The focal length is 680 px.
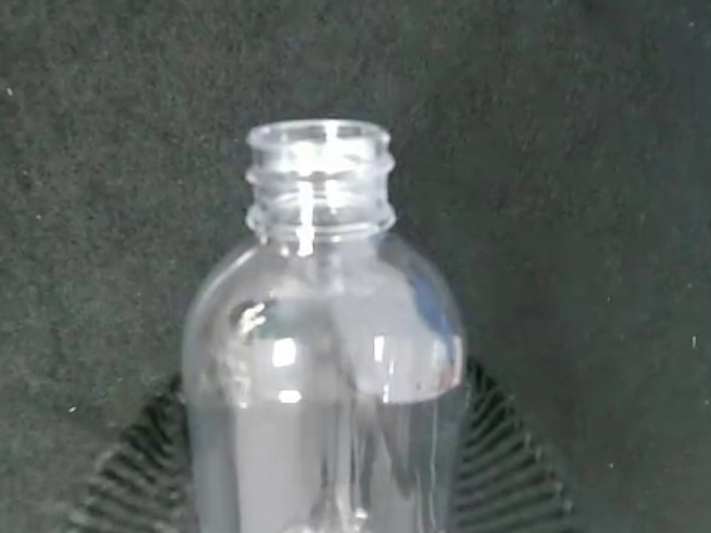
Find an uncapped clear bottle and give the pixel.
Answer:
(324, 310)

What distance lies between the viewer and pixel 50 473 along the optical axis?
0.18m

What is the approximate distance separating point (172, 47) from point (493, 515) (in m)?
0.13

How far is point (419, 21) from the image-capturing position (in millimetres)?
177

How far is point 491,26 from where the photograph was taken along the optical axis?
18.0 centimetres

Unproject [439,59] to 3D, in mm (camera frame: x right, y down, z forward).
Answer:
(22, -54, 179)

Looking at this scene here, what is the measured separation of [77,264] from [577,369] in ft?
0.46

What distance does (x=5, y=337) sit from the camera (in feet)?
0.57

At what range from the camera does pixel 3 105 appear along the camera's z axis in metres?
0.17

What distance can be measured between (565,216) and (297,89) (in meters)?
0.08

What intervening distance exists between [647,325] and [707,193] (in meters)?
0.04

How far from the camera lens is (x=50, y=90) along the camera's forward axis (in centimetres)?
16.7

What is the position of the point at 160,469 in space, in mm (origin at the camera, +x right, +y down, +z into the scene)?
(-29, 30, 101)

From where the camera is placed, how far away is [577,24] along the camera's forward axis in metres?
0.18

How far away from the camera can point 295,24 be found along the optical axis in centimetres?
17.3
